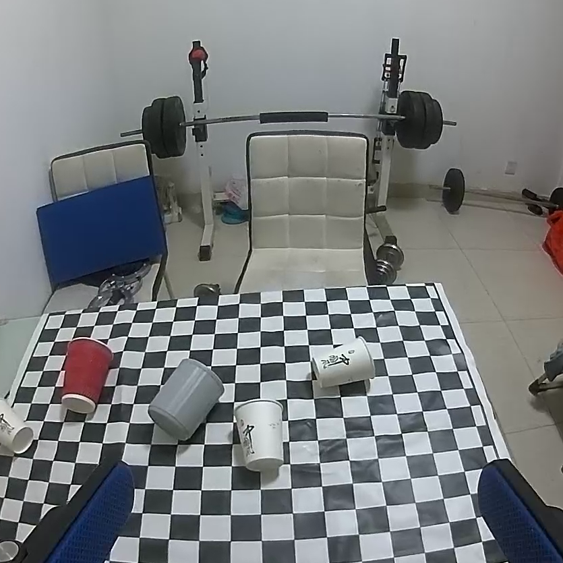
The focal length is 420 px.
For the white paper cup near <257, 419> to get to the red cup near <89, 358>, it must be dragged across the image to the left.
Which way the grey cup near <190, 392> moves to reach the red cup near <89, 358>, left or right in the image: left.
